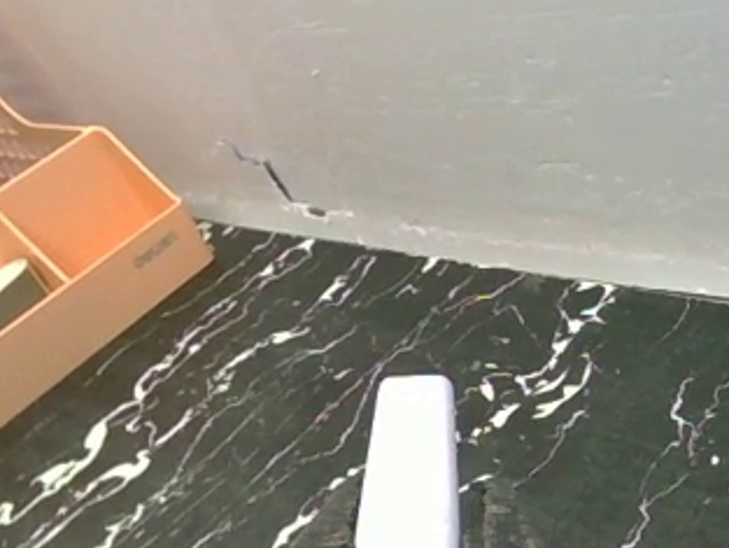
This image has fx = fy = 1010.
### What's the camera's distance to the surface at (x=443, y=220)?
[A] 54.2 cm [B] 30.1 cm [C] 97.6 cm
[A]

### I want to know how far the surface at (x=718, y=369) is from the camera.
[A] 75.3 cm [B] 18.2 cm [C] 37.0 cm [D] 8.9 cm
[C]

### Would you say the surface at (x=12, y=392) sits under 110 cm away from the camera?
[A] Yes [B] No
[A]

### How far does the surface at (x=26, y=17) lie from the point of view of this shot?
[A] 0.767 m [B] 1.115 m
[A]

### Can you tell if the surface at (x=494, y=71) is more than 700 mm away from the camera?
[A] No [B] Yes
[A]

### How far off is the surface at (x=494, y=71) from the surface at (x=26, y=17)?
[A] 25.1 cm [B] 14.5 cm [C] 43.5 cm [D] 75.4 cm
[C]

